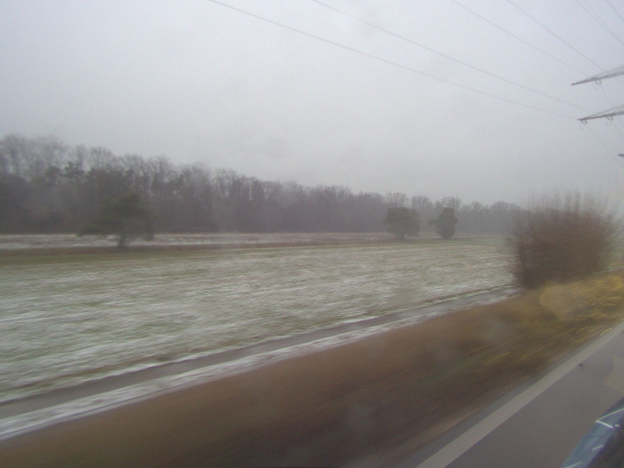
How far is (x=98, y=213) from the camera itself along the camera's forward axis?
51.6 m

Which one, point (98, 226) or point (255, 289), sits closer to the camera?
point (255, 289)

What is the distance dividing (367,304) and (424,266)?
884 inches

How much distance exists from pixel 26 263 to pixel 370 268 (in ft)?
112

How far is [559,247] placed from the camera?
14.8 m

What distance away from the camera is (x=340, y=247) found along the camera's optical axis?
7413 centimetres

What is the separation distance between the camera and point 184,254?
4991 centimetres

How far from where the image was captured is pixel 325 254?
56.5m

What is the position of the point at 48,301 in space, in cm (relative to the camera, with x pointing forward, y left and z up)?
(2131, 1486, -365)

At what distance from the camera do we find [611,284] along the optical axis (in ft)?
35.0

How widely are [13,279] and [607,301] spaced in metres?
34.6

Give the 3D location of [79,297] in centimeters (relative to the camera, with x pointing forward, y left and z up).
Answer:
(2250, 1377, -362)

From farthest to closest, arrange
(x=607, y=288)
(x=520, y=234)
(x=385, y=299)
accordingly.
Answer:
(x=385, y=299), (x=520, y=234), (x=607, y=288)

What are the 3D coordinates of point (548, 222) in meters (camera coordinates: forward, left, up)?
(15.11, -8.98, 0.42)

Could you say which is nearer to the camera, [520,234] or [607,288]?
[607,288]

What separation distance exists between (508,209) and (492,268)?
28.2 m

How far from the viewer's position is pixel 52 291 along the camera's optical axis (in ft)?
79.4

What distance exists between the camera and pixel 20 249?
47885 millimetres

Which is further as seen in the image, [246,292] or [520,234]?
[246,292]

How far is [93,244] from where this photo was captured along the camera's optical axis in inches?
2408

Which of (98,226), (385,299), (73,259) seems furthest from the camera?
(98,226)

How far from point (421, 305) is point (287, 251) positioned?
40.1 meters

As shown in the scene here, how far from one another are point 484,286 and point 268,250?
3704cm
